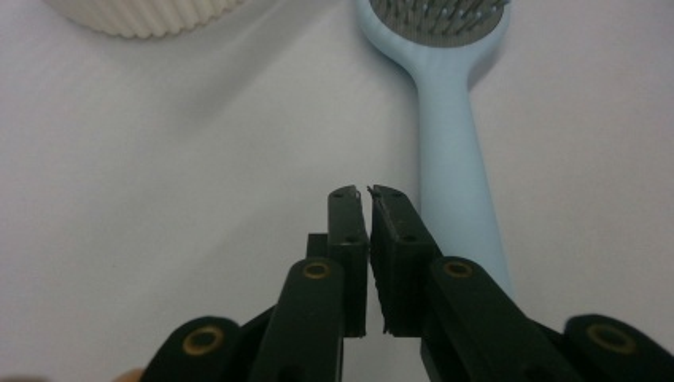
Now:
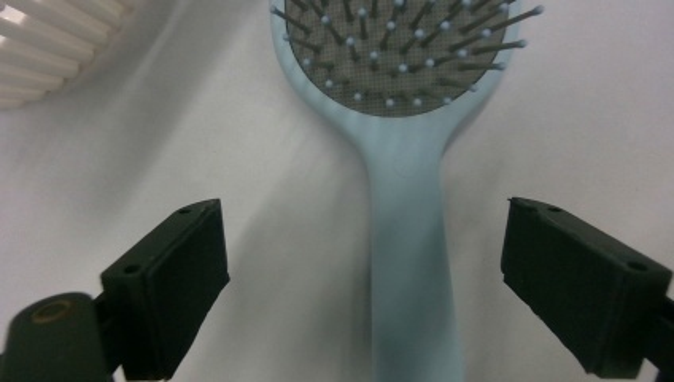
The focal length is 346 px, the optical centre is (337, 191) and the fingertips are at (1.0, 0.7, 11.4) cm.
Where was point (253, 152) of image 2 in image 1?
[326, 84]
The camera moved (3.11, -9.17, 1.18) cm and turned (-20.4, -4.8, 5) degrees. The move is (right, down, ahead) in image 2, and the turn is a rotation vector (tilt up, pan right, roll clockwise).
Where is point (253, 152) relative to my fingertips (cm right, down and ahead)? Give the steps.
Same point in image 1: (326, 84)
Lens distortion: small
Without the rotation = (326, 84) rotated by (20.4, 4.8, -5) degrees = (339, -75)
Shift in y = -75 - 152 = -227 px
Pixels from centre = -75 - 191 = -266 px
Depth = (focal length * move down - pixels from centre * move ahead) / shift = (346 * (-9.17) - (-266) * 1.18) / (-227) = (-3172.82 - (-313.88)) / (-227) = -2858.94 / (-227) = 12.6 cm
Right of the camera = (x - centre x) * depth / focal length = (253 - 337) * 12.6 / 346 = -3.1 cm
Down from the camera = (y - centre y) * depth / focal length = (152 - 191) * 12.6 / 346 = -1.4 cm
Offset = (right, down, depth) - fingertips = (-3.1, -1.4, 12.6) - (1.0, 0.7, 11.4) = (-4.1, -2.1, 1.2) cm
Is that point where the fingertips would close? no
